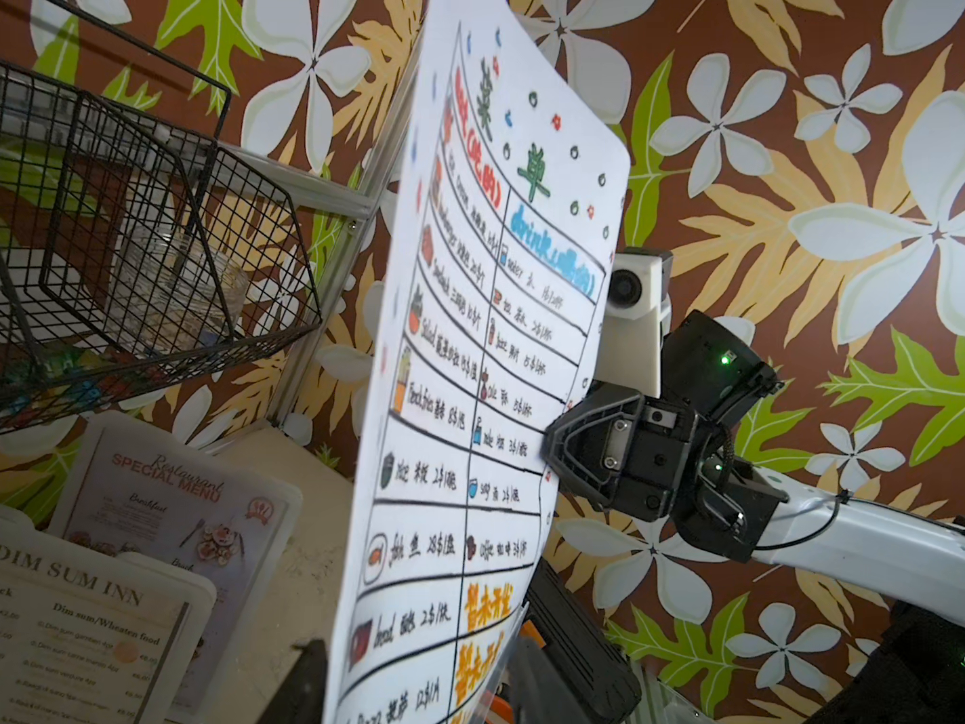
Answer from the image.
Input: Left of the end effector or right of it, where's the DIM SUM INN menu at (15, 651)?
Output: My answer: left.
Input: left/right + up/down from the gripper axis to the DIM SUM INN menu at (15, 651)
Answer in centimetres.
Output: You'd move 23.2 centimetres left and 14.6 centimetres down.
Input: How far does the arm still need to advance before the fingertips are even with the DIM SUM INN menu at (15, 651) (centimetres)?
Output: 10.8 centimetres along the approach axis.
